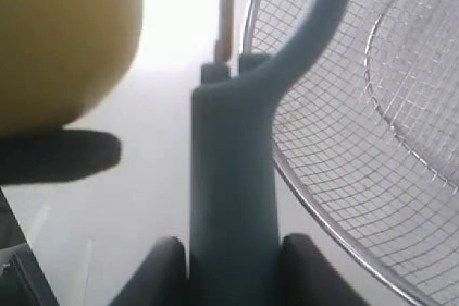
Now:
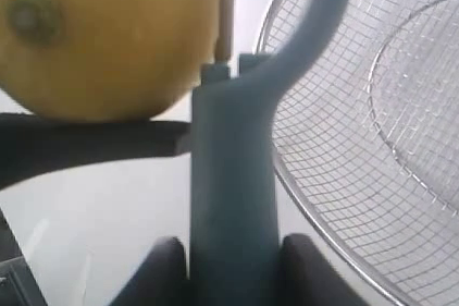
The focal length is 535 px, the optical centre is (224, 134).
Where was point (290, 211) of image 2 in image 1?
[287, 192]
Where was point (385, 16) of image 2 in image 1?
out of view
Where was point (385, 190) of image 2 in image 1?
[383, 167]
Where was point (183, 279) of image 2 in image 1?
on the gripper
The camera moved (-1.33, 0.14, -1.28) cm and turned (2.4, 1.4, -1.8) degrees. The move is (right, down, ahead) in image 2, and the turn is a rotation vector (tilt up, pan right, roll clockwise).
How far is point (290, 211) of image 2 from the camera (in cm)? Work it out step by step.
Match in image 1: (287, 192)
Lens distortion: small
Without the rotation = (287, 192) rotated by (-2.4, -1.4, 1.8) degrees = (272, 216)
Shift in x = 272 - 290 = -18 px
Pixels from centre = 272 - 224 = 48 px
Depth = (focal length * move right - pixels from centre * move ahead) / shift = (535 * (-1.33) - 48 * (-1.28)) / (-18) = (-711.55 - (-61.44)) / (-18) = -650.11 / (-18) = 36.1 cm
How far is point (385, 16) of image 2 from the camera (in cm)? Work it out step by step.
Match in image 1: out of view, so can't triangulate
Estimated depth ≈ 34.8 cm
